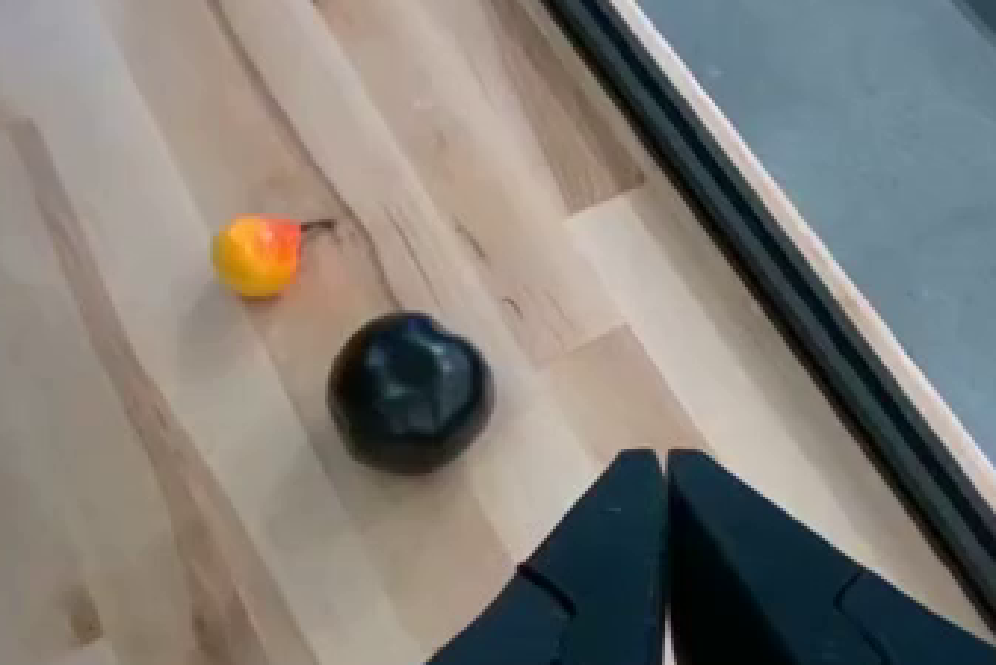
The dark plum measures 56 millimeters across.
